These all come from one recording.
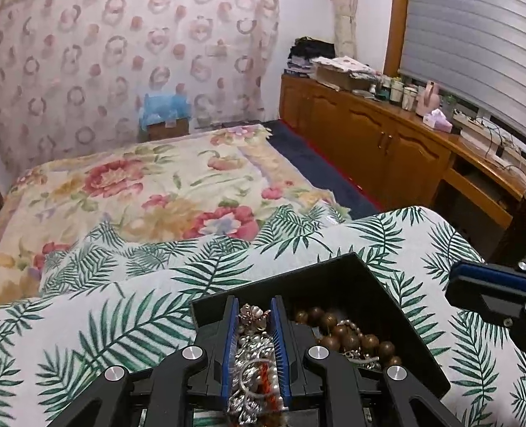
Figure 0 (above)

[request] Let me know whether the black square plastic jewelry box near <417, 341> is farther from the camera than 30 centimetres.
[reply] no
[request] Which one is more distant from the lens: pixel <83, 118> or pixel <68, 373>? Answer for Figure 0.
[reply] pixel <83, 118>
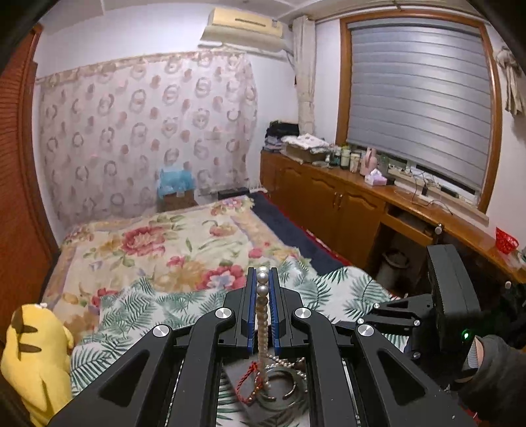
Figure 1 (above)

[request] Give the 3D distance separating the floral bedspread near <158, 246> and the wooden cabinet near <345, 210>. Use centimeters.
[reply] 127.8
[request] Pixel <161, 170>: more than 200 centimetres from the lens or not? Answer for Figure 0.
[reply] no
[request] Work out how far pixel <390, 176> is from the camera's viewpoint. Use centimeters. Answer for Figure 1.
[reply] 140.6
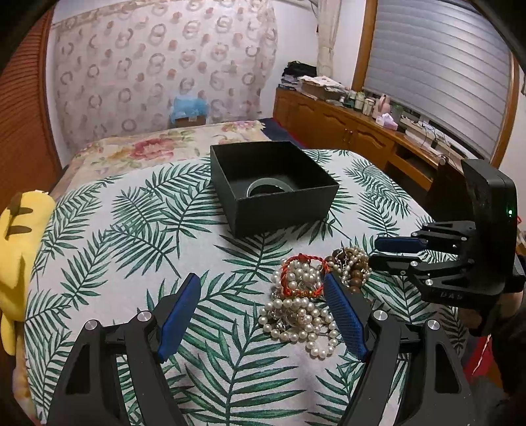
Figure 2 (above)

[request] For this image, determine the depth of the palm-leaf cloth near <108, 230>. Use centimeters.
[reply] 20.1
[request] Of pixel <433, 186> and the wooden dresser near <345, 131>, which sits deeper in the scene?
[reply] wooden dresser near <345, 131>
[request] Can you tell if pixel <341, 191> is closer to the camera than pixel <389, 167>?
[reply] yes
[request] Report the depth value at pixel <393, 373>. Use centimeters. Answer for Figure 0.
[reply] 6.0
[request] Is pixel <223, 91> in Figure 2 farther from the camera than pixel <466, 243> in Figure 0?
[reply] yes
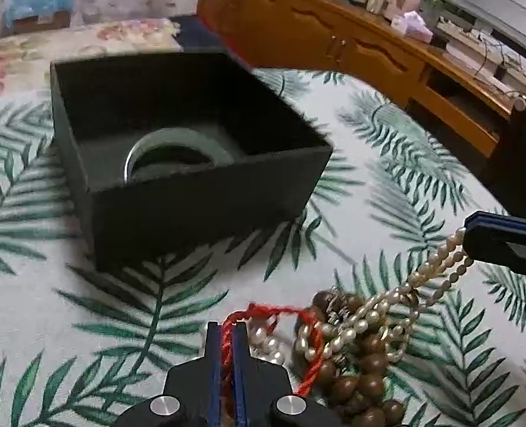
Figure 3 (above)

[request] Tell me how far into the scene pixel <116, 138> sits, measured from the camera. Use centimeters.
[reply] 23.4
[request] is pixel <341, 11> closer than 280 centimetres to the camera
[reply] yes
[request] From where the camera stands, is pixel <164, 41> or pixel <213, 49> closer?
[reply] pixel <213, 49>
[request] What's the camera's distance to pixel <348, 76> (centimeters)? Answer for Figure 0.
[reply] 139.7
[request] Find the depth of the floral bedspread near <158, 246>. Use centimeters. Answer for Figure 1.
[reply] 95.1
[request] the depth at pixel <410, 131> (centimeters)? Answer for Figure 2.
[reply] 119.5
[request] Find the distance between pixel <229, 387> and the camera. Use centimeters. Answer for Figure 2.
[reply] 11.4
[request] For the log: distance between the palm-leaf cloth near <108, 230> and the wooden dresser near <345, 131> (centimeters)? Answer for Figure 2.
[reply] 160.2
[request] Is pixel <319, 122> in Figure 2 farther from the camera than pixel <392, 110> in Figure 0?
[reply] yes
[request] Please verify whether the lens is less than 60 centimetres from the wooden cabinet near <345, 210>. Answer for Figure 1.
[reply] no
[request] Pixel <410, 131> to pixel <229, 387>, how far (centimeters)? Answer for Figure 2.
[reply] 184.7
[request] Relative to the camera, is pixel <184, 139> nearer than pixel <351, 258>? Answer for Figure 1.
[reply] no
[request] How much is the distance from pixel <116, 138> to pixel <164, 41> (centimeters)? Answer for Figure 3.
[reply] 110.4
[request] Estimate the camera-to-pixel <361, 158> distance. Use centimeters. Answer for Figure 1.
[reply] 151.3
